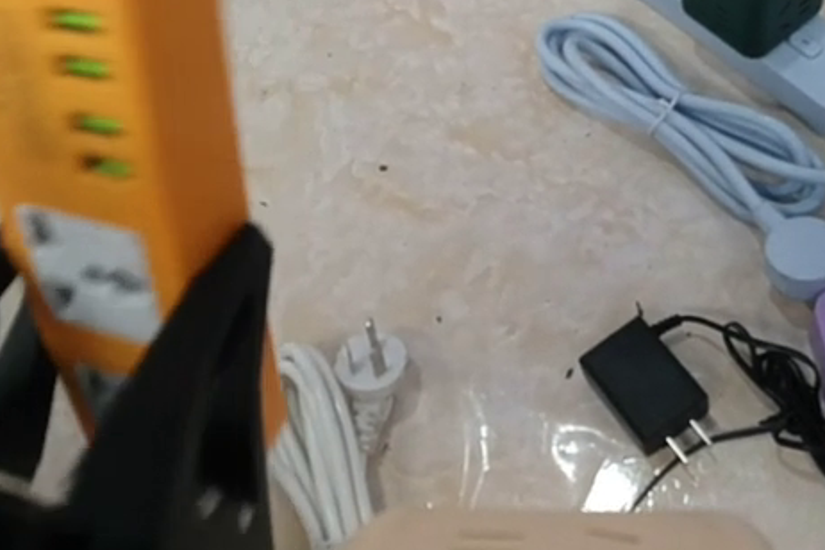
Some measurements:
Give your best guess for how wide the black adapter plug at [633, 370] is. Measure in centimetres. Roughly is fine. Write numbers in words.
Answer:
four centimetres
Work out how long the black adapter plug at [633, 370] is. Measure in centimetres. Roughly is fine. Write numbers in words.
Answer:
five centimetres
